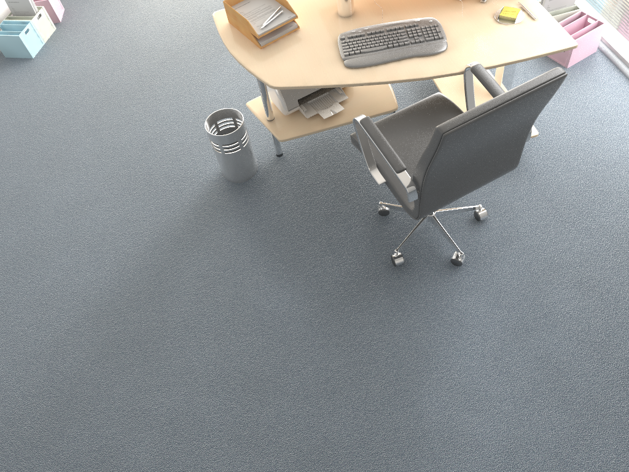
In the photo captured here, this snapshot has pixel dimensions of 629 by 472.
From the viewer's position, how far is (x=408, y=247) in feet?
8.84

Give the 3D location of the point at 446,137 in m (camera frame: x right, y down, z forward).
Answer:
(0.41, -0.30, 1.69)

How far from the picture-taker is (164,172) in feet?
10.5

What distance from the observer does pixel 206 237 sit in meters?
2.88

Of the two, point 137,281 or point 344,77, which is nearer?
point 344,77

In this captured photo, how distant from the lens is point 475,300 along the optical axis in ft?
8.15

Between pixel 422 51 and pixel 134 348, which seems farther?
pixel 134 348

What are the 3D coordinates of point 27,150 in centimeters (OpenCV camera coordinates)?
(-183, -55, 347)

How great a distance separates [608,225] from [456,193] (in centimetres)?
98

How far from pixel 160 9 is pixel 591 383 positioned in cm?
389

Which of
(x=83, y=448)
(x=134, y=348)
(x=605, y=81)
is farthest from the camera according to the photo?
(x=605, y=81)

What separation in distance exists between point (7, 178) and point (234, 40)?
5.78 feet

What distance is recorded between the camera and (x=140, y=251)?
114 inches

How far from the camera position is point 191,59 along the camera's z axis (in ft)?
12.5

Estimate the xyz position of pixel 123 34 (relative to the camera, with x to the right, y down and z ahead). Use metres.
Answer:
(-1.44, -1.52, 4.11)

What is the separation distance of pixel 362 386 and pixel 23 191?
7.68 feet

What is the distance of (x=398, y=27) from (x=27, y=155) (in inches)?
96.0

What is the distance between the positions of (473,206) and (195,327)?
147cm

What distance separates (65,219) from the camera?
3.08m

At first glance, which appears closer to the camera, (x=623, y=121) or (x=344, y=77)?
(x=344, y=77)

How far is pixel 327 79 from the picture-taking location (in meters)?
2.38

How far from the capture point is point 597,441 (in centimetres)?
208

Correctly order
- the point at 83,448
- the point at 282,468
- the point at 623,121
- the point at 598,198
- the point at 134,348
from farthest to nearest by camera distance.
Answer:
the point at 623,121, the point at 598,198, the point at 134,348, the point at 83,448, the point at 282,468
